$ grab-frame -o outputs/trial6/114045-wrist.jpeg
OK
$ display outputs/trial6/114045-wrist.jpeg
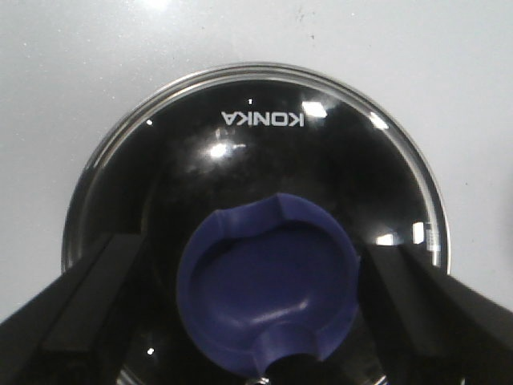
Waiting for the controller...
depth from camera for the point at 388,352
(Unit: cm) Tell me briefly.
Depth: 8.8 centimeters.
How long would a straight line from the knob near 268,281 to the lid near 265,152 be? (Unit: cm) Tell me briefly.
Estimated: 6.0 centimeters.
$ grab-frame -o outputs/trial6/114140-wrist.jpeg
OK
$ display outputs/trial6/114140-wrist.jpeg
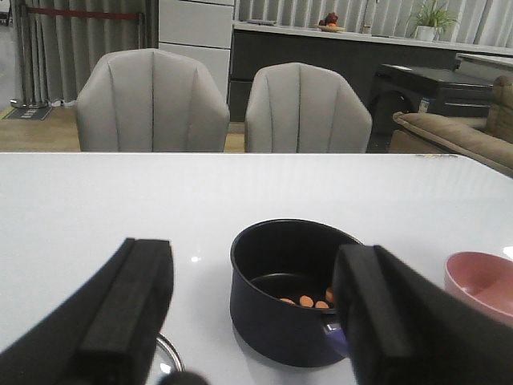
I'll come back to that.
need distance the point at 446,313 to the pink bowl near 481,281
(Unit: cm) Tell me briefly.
roughly 54.3 centimeters
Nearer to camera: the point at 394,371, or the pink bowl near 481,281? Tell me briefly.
The point at 394,371 is nearer the lens.
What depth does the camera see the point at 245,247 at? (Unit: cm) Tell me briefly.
The depth is 48.6 centimeters.
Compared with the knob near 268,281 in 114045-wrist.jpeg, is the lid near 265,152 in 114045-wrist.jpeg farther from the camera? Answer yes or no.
Yes.
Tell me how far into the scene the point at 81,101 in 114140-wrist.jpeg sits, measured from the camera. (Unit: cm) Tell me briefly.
Looks like 115.9 centimeters.
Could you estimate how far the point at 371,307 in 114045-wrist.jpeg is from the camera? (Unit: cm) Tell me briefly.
That's 10.2 centimeters.
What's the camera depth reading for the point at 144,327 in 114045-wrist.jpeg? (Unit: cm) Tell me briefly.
17.4 centimeters, roughly.
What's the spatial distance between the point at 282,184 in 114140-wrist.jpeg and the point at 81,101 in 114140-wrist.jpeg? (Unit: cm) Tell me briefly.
It's about 70.0 centimeters.
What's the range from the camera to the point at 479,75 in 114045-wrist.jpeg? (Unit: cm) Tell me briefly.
27.1 centimeters.
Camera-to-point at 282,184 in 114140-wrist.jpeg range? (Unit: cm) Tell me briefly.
Looks like 82.5 centimeters.
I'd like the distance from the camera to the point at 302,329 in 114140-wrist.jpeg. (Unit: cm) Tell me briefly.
38.2 centimeters, roughly.
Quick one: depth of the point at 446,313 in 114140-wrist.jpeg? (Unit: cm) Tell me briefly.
I'd estimate 7.8 centimeters.
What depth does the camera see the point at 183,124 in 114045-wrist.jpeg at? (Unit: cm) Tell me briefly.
I'd estimate 17.5 centimeters.
